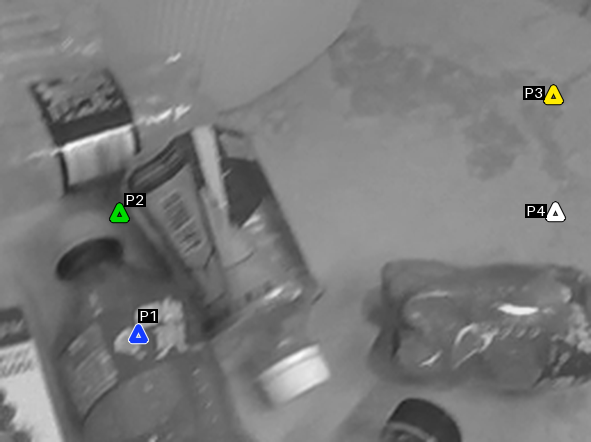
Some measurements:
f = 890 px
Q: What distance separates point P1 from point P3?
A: The distance is about 0.377 m.
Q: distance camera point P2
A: Its depth is about 0.447 m.
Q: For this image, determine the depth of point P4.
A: I'd estimate 0.542 m.
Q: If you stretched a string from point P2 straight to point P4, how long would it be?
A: It's about 0.264 m.
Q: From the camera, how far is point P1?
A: Somewhere near 0.357 m.
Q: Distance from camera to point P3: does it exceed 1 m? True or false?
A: False
